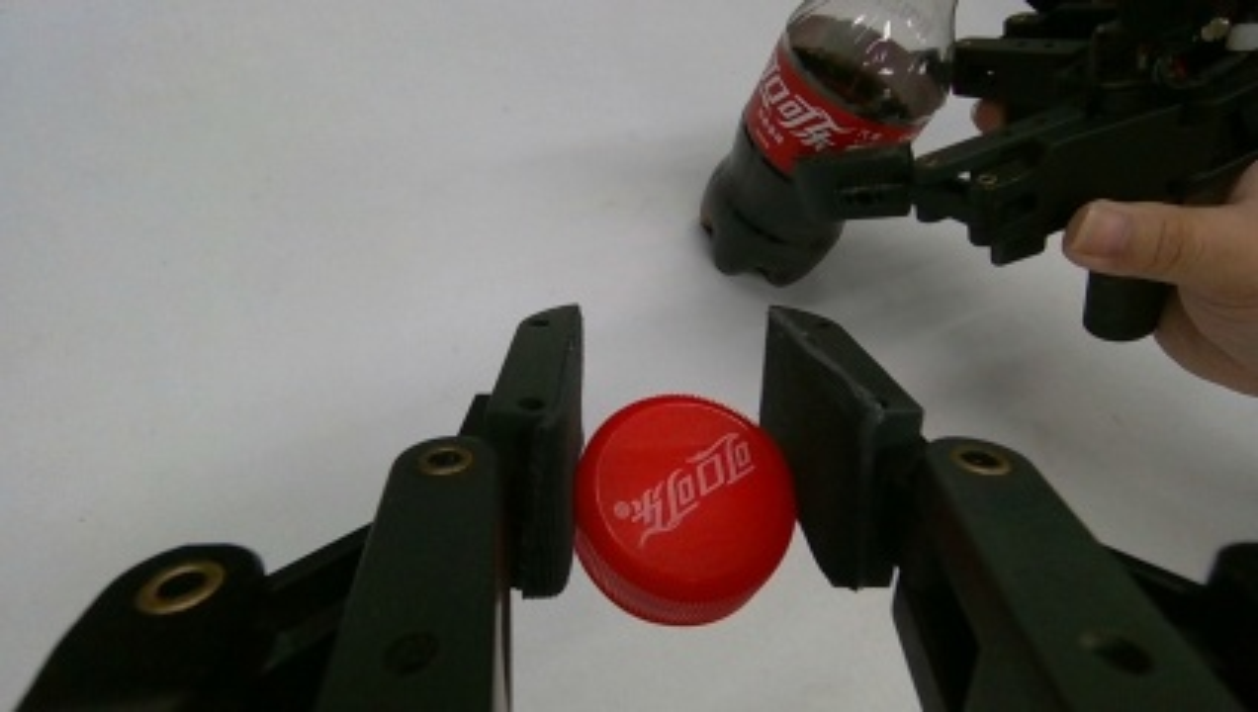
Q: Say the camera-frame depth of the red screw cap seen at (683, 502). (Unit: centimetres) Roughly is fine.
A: 9 cm.
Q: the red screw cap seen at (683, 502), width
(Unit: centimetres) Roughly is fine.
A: 3 cm.
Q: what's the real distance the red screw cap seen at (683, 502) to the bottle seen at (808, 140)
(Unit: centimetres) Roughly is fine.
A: 18 cm.
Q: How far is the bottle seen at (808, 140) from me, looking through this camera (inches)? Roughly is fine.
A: 9 in.
